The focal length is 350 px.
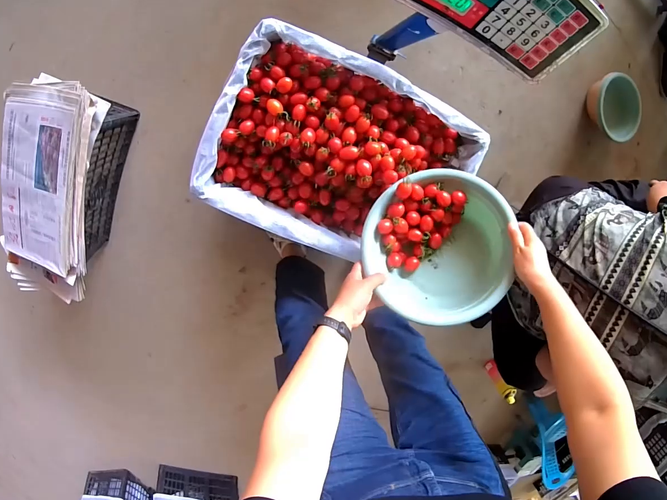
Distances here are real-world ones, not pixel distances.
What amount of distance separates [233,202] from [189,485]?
5.890 ft

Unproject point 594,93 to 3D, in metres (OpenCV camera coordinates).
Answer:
(0.898, -0.583, 0.870)

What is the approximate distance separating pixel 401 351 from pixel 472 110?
2.480 feet

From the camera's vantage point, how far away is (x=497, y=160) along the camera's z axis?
103.9 centimetres

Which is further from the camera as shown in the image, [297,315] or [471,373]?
[471,373]

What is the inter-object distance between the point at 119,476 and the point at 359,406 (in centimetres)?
206.1

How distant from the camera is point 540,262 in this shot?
44.2cm

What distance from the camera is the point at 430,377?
0.634m

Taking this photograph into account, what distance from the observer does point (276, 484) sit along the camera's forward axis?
282 millimetres

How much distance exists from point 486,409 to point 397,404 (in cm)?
151.1

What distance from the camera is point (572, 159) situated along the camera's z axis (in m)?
1.061

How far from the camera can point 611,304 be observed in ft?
1.545

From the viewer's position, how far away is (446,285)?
2.041 ft

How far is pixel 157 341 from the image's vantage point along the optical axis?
4.079 feet

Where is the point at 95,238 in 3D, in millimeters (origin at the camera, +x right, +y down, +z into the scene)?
(-742, -44, 881)

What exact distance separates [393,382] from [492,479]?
29.6 cm

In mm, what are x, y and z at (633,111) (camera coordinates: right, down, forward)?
(1211, -611, 939)

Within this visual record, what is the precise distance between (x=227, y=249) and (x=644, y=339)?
3.679ft

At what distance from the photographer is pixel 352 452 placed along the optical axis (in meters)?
0.474
